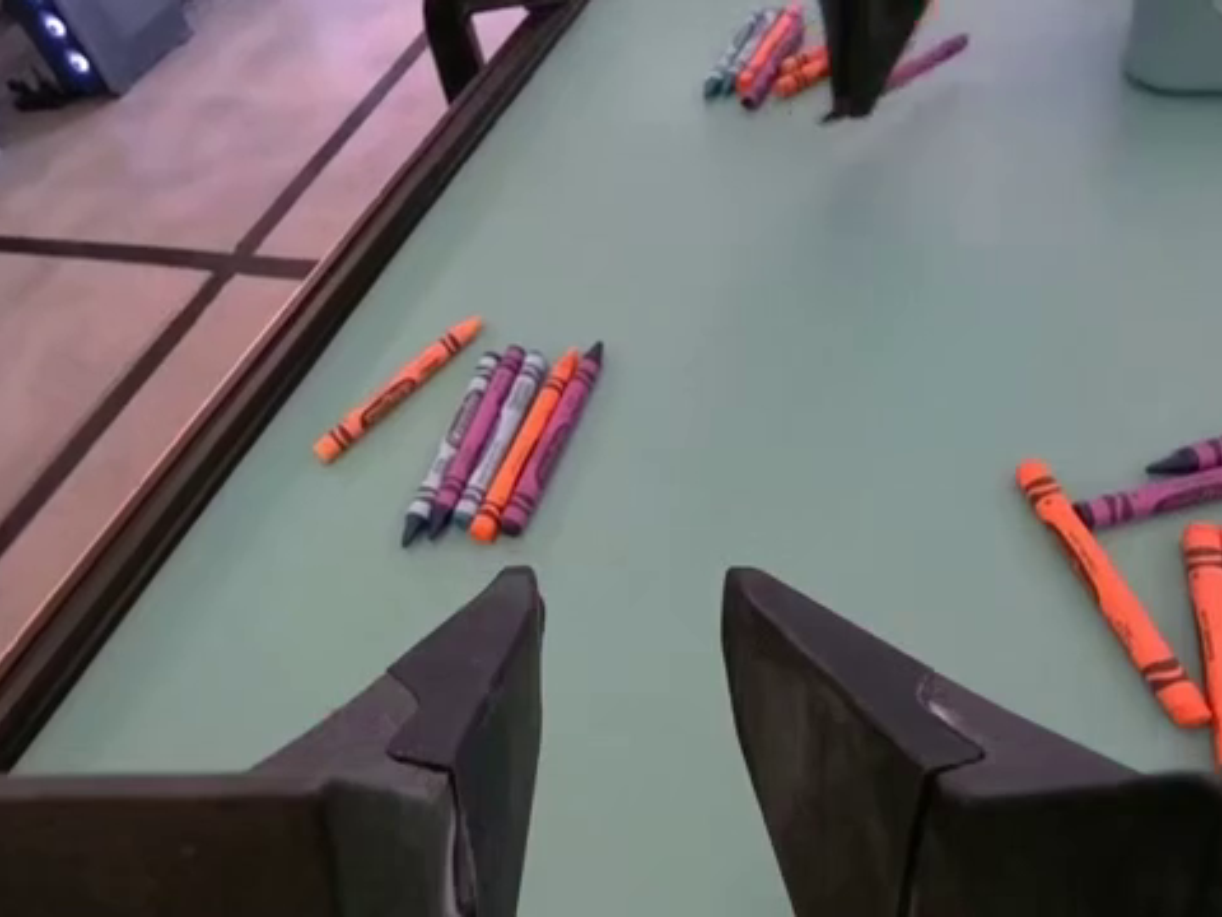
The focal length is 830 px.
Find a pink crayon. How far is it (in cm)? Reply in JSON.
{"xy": [477, 436], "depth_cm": 32.5}
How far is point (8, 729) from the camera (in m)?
0.298
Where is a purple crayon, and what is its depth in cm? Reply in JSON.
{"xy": [566, 416], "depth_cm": 32.0}
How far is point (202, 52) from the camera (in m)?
3.027
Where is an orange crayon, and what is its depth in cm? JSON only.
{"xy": [1162, 671], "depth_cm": 21.3}
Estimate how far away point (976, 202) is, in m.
0.344
